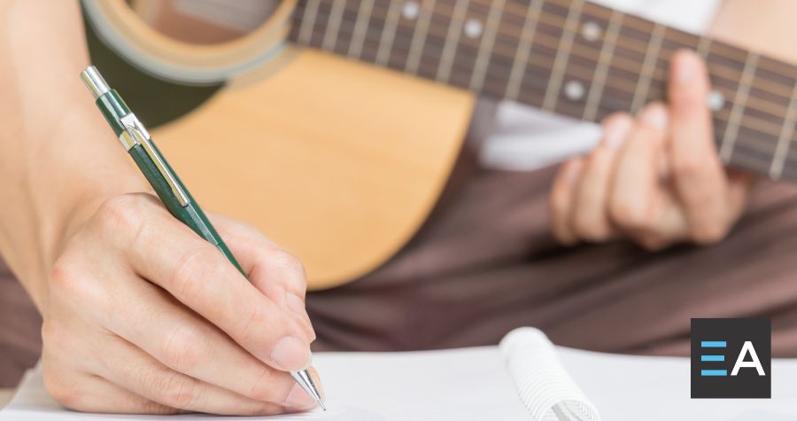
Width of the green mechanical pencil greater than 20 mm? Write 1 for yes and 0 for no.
0

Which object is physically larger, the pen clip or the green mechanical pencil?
green mechanical pencil

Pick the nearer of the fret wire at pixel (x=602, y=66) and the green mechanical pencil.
green mechanical pencil

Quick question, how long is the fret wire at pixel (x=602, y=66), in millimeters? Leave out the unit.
58

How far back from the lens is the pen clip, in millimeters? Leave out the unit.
402

